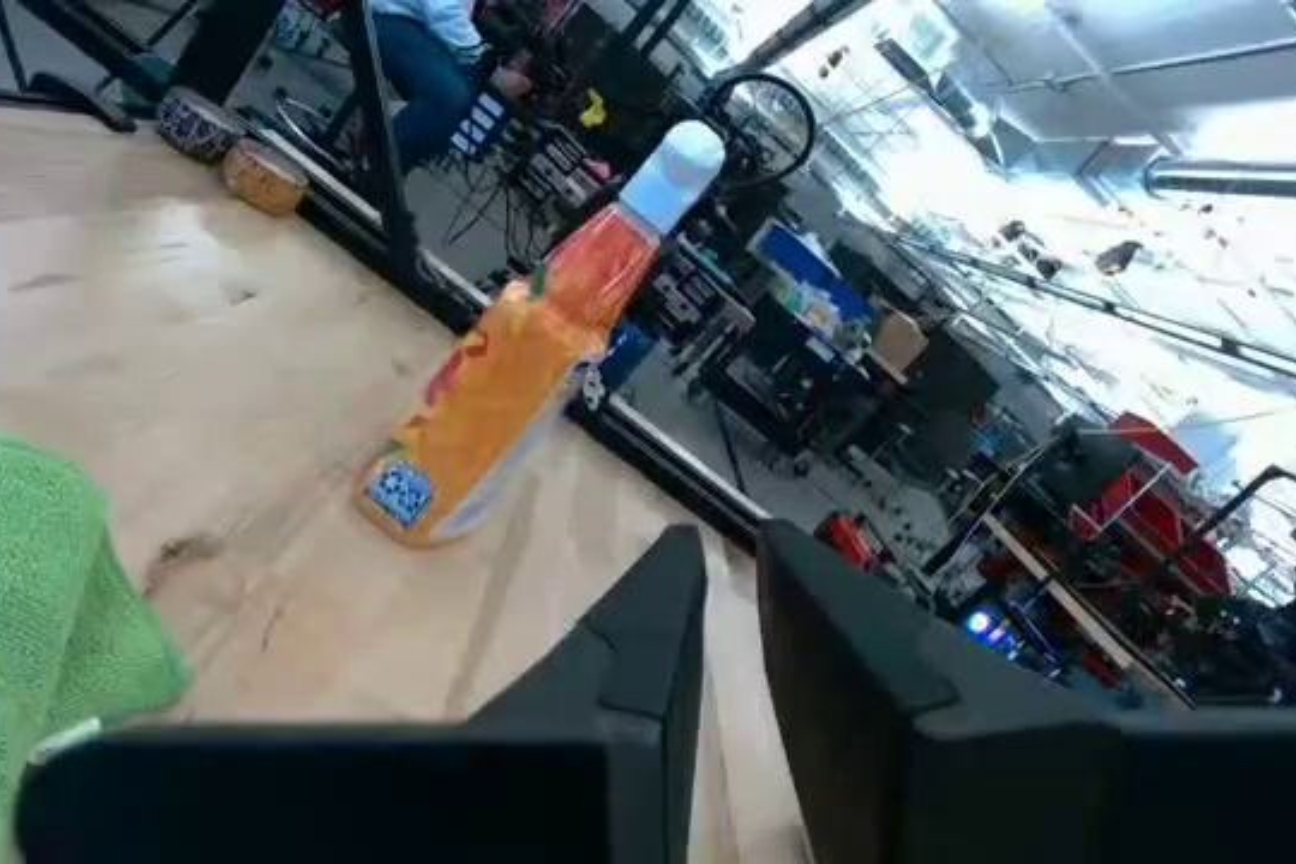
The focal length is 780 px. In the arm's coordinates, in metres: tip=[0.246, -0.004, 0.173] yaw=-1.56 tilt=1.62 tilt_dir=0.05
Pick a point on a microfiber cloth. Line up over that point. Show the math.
Microfiber cloth: pixel (32, 649)
Going straight down, the gripper lands: below the picture
Error right in the picture ≈ -0.091 m
Error up in the picture ≈ 0.072 m
Picture right, in the arm's axes = (cos(yaw), sin(yaw)) = (cos(-1.56), sin(-1.56)) = (0.011, -1.000)
Picture up, in the arm's axes = (-sin(yaw), cos(yaw)) = (1.000, 0.011)
Move = error right × picture right + error up × picture up = -0.091 × (0.011, -1.000) + 0.072 × (1.000, 0.011) = (0.071, 0.092) m
Goal = tip + move = (0.246, -0.004) + (0.071, 0.092) = (0.317, 0.088) m
Distance to move = √(0.071² + 0.092²) = 0.116 m
Lined up before the move (within 0.02 m)? 0.116 ≥ 0.02, so no
